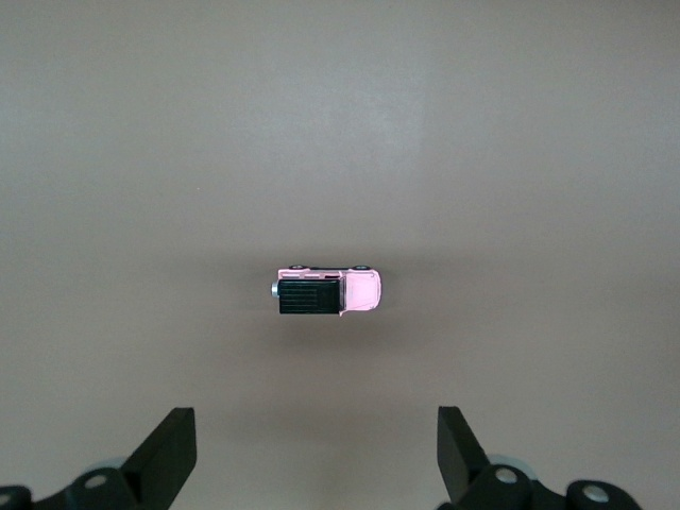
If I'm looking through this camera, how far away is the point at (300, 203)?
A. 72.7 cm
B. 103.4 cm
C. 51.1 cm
C
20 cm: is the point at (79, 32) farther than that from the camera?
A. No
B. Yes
B
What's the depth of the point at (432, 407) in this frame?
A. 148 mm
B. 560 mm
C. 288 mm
B
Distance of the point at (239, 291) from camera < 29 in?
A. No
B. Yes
B
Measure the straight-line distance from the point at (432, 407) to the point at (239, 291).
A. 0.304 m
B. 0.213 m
A
